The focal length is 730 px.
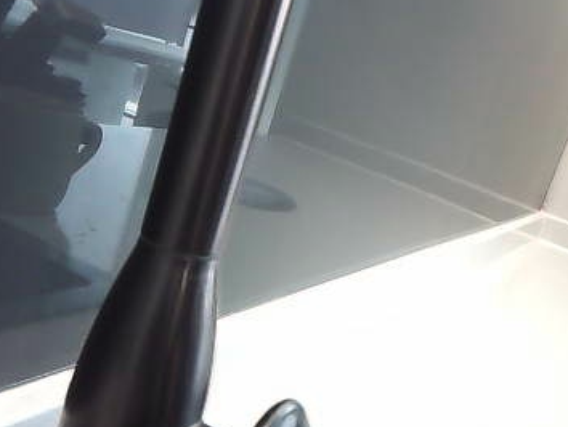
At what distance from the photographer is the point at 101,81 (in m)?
0.295

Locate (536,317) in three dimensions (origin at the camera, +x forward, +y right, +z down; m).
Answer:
(0.821, 0.294, 0.121)

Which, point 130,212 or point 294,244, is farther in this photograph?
point 294,244

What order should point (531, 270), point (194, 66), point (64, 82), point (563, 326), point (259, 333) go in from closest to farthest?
point (194, 66) → point (64, 82) → point (259, 333) → point (563, 326) → point (531, 270)

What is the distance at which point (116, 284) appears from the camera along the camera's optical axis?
8.73 inches

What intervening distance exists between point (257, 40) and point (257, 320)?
0.880ft

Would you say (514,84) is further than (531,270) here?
No

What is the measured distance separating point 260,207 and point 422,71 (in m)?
0.229

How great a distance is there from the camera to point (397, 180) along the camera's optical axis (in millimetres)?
630

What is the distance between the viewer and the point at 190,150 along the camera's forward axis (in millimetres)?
209

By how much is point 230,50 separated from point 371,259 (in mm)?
459

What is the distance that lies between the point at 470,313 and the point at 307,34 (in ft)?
1.412

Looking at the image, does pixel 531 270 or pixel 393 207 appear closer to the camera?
pixel 393 207

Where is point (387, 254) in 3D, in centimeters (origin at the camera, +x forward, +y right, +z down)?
(67.3, 9.6, 3.8)

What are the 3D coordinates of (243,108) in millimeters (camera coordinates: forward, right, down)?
(207, -11, -29)

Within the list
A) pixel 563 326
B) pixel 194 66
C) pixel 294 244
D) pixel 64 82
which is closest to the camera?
pixel 194 66

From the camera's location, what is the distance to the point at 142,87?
31.5cm

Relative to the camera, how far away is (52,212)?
30.0 centimetres

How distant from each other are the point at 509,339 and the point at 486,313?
6.5 cm

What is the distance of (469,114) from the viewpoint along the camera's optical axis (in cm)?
73.9

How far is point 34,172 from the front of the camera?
0.284 meters

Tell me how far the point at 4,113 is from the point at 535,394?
1.567 ft

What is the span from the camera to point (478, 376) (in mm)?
587
